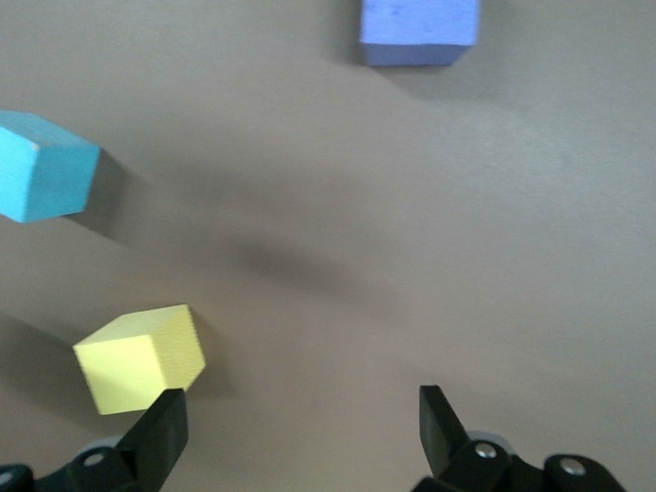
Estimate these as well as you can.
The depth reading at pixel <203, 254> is 32 cm.
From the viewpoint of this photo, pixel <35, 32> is 30 cm away.
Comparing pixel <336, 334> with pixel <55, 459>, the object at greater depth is pixel <55, 459>.
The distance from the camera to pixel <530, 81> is 27 cm.
